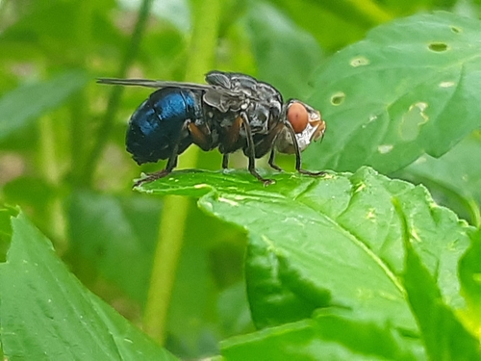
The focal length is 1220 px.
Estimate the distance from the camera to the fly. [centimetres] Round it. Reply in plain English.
Approximately 9 centimeters.

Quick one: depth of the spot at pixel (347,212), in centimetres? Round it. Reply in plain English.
It's about 6 centimeters away.

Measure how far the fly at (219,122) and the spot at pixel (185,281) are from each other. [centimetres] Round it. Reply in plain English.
About 2 centimeters, straight-line.

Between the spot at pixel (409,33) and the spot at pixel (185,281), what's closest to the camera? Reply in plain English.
It's the spot at pixel (409,33).

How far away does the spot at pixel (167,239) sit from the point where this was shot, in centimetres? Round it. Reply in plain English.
That's 9 centimeters.

